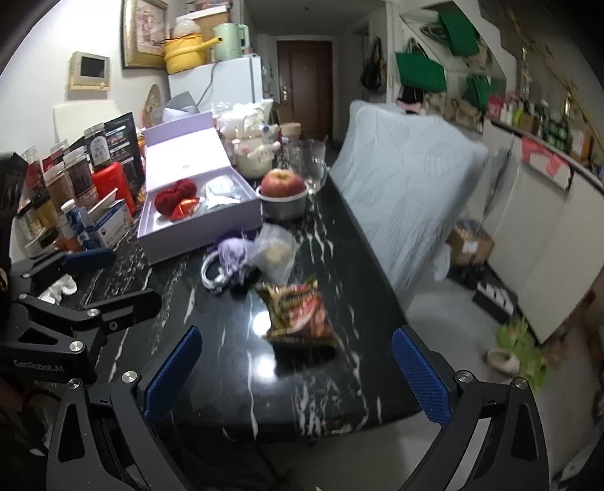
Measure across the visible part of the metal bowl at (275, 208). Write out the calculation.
Real span ≈ 7.8 cm
Opposite edges: (262, 203), (306, 202)
Span in the image = √((306 − 262)² + (203 − 202)²) = 44 px
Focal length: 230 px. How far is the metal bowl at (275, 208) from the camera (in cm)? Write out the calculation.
Distance = focal length × real span ÷ span in the image = 230 × 7.8 ÷ 44 = 40.8 cm
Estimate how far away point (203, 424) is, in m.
0.169
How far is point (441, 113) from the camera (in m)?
1.578
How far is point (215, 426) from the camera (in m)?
0.169
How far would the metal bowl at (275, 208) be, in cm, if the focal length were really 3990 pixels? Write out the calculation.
Distance = focal length × real span ÷ span in the image = 3990 × 7.8 ÷ 44 = 707.3 cm
